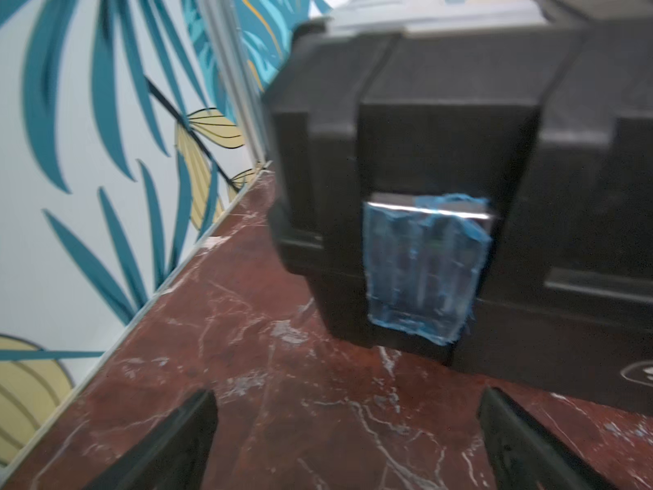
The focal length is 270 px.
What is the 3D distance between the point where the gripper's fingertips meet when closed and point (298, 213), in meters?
0.073

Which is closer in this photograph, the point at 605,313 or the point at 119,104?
the point at 605,313

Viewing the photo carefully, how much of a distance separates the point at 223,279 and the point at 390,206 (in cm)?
22.4

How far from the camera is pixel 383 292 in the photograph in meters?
0.125

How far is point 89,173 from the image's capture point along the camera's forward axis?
271mm

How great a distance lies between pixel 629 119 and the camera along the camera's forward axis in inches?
2.55

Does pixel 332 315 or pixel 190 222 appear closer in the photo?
pixel 332 315

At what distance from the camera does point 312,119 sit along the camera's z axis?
0.308 ft

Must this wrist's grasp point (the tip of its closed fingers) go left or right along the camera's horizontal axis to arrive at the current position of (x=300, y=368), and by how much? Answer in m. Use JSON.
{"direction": "left", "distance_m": 0.025}

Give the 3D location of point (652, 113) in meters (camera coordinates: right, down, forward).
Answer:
(0.083, -0.031, 0.063)

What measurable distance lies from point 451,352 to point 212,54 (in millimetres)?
451

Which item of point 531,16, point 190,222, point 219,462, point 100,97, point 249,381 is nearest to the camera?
point 531,16

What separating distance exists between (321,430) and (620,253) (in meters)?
0.175

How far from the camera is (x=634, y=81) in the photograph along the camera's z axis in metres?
0.066

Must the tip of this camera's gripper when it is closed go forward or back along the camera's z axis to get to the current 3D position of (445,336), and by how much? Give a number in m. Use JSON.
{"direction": "forward", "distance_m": 0.036}

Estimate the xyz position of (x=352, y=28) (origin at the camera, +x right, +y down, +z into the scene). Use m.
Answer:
(0.011, -0.080, 0.108)

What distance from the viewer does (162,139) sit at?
33.6 centimetres

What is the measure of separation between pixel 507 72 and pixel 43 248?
0.338 metres

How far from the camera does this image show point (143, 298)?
0.335 m

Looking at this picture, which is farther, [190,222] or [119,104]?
[190,222]

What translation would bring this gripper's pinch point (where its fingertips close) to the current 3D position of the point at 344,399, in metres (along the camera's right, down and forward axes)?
(0.006, 0.048, 0.091)

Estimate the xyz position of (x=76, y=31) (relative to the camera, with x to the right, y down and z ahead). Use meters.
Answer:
(-0.213, -0.171, 0.251)

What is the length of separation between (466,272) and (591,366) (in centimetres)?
9.7

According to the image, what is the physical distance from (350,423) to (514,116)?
17.8 centimetres

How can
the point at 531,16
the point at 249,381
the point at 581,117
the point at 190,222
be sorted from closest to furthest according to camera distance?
the point at 581,117
the point at 531,16
the point at 249,381
the point at 190,222

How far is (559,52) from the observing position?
7.4cm

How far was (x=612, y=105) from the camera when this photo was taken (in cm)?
6.6
